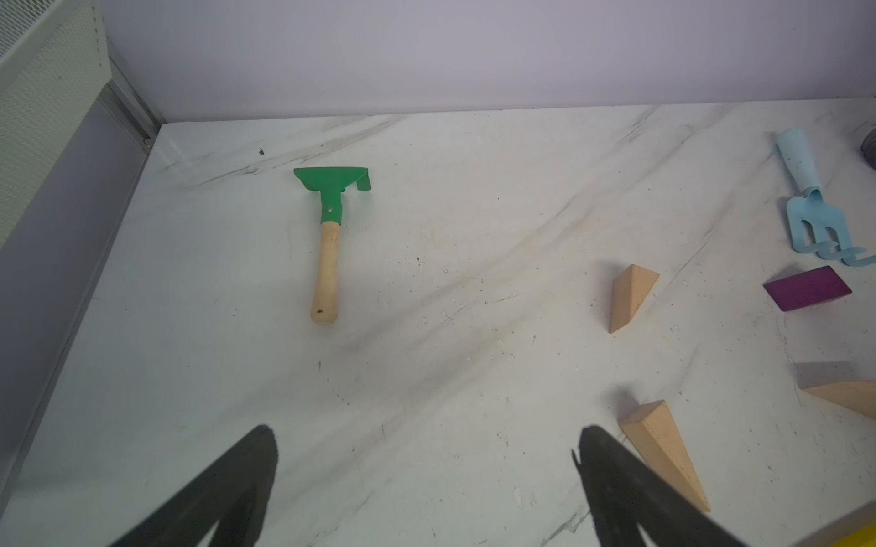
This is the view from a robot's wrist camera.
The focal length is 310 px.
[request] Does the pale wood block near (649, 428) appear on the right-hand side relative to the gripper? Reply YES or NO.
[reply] YES.
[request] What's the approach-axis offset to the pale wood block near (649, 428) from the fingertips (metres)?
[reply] About 0.087 m.
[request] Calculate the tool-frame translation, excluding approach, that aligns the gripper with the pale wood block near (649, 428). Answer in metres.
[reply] 0.158 m right, 0.108 m down.
